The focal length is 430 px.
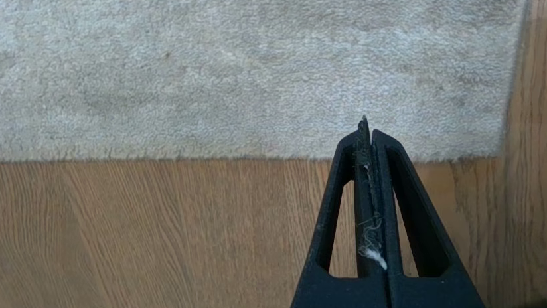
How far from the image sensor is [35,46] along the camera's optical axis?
0.474m

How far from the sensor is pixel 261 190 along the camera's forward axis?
505mm

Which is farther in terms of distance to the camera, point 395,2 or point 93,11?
point 93,11

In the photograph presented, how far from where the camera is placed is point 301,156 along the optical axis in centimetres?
46.3

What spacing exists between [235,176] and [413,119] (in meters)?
0.211

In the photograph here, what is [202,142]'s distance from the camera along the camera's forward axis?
0.481m

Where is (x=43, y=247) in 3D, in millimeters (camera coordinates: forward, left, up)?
(589, 293, -121)

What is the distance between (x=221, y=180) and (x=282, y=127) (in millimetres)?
103

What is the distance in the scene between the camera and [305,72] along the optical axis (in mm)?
433

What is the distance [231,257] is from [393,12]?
1.135 feet

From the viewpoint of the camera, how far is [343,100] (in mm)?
432

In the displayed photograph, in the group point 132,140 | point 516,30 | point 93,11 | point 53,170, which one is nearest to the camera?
point 516,30

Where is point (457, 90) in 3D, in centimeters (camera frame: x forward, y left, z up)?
(40.5, -18.2, 6.3)

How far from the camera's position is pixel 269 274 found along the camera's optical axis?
1.802 feet

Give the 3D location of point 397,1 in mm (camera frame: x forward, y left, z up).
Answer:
(391, -116, 142)

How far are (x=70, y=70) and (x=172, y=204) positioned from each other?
0.593 feet

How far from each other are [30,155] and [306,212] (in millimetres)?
323

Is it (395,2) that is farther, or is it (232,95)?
(232,95)

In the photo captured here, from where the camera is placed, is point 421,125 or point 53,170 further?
point 53,170

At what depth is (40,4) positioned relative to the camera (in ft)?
1.490

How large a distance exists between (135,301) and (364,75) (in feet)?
1.416

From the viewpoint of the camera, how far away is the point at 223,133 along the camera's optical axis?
47.3 cm

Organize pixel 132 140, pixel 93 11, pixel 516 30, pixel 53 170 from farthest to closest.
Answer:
pixel 53 170, pixel 132 140, pixel 93 11, pixel 516 30
